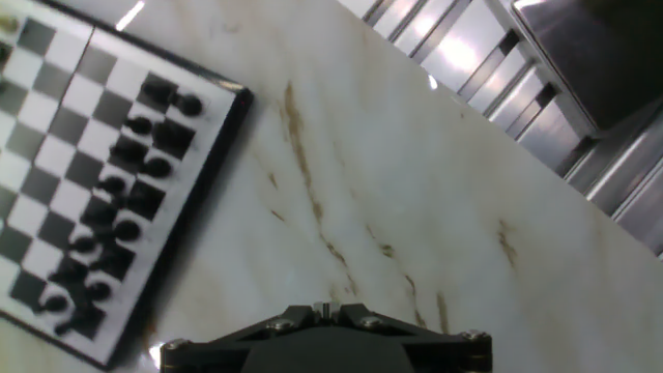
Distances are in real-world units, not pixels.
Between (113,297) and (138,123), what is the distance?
115 mm

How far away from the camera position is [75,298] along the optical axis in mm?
309

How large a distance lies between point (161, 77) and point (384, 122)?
0.488 feet

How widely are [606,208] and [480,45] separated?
0.438 ft

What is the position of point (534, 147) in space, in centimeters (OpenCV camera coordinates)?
(13.0, -2.3, 30.6)

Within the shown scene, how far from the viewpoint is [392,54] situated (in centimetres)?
31.0

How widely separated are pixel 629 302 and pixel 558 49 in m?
0.167

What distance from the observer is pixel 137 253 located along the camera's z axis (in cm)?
30.7

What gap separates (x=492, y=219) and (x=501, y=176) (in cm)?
2.8

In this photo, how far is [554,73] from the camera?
0.961 feet

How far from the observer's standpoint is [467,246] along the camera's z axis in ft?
1.008

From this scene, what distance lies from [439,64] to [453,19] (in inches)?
1.21

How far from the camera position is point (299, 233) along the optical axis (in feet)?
1.033

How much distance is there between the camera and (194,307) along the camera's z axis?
321 mm

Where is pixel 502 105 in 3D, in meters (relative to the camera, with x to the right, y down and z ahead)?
(0.110, -0.051, 0.308)

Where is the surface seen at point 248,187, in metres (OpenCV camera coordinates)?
(-0.059, 0.003, 0.317)

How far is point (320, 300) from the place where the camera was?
0.314 meters

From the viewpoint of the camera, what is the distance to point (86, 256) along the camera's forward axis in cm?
30.8
